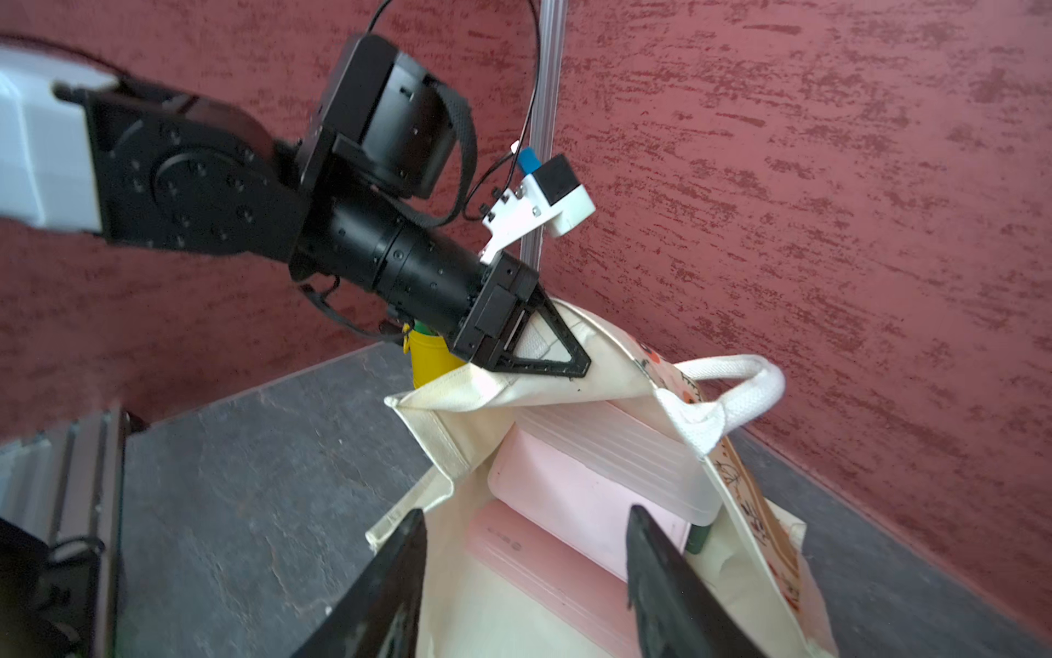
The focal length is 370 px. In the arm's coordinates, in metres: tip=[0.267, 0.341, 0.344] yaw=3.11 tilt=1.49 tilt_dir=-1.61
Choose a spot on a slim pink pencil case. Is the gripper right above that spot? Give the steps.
Slim pink pencil case: pixel (547, 569)
Spot straight below the gripper: below the image
Offset right in the image ≈ 0.039 m
Offset up in the image ≈ 0.128 m
Image right, in the arm's axes = (cos(yaw), sin(yaw)) = (cos(3.11), sin(3.11)) = (-1.000, 0.032)
Image up, in the arm's axes = (-sin(yaw), cos(yaw)) = (-0.032, -1.000)
Move = offset right × image right + offset up × image up = 0.039 × (-1.000, 0.032) + 0.128 × (-0.032, -1.000) = (-0.043, -0.127) m
Target = tip + move = (0.267, 0.341) + (-0.043, -0.127) = (0.224, 0.214) m
Length of the move = √((-0.043)² + (-0.127)²) = 0.134 m
Lined up (within 0.02 m)? 0.134 ≥ 0.02, so no
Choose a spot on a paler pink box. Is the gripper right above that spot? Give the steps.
Paler pink box: pixel (569, 484)
Spot straight below the gripper: below the image
Offset right in the image ≈ 0.058 m
Offset up in the image ≈ 0.176 m
Image right, in the arm's axes = (cos(yaw), sin(yaw)) = (cos(3.11), sin(3.11)) = (-1.000, 0.032)
Image up, in the arm's axes = (-sin(yaw), cos(yaw)) = (-0.032, -1.000)
Move = offset right × image right + offset up × image up = 0.058 × (-1.000, 0.032) + 0.176 × (-0.032, -1.000) = (-0.064, -0.174) m
Target = tip + move = (0.267, 0.341) + (-0.064, -0.174) = (0.203, 0.167) m
Length of the move = √((-0.064)² + (-0.174)²) = 0.185 m
Lined up (within 0.02 m)? 0.185 ≥ 0.02, so no
